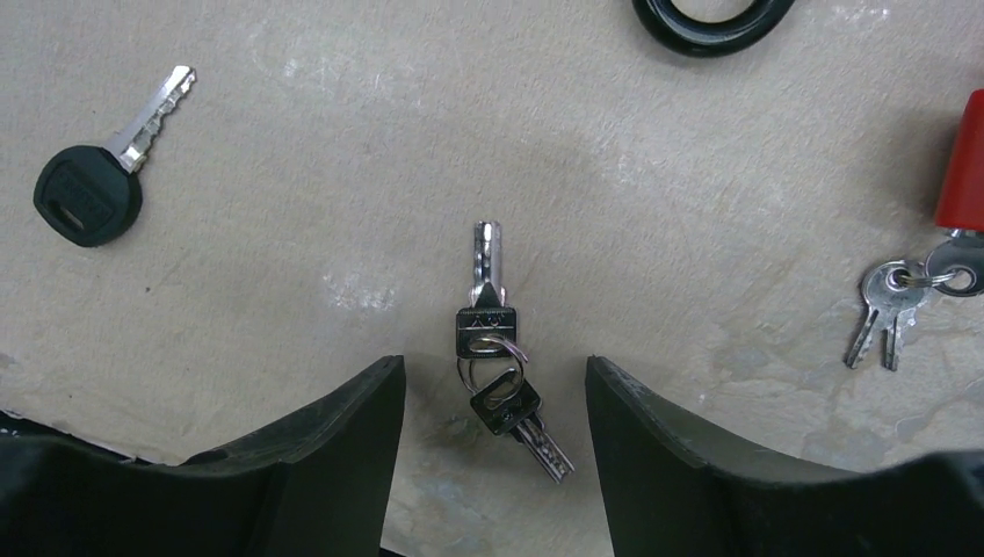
The small key seen at 892,301 lies ahead of the gripper tips, along the gripper axis, by 1 cm.
In this image, the small key seen at 892,301 sits on the gripper's right.
